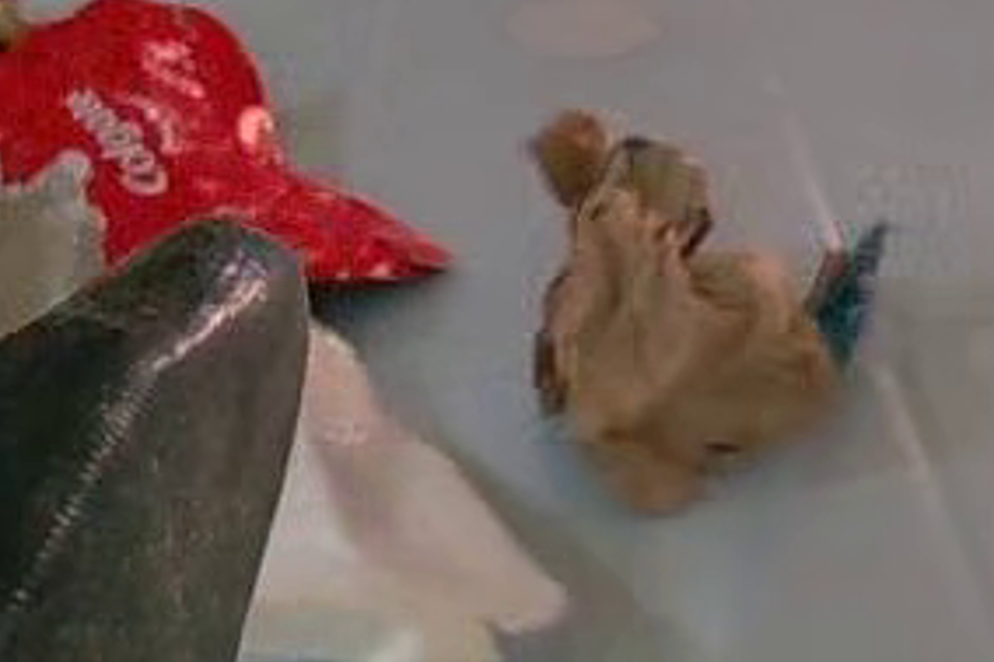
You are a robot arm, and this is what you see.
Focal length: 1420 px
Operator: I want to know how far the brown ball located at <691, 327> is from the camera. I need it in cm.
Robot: roughly 25.2 centimetres
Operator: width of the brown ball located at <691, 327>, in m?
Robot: roughly 0.043 metres
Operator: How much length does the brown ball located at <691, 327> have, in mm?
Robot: roughly 67 millimetres
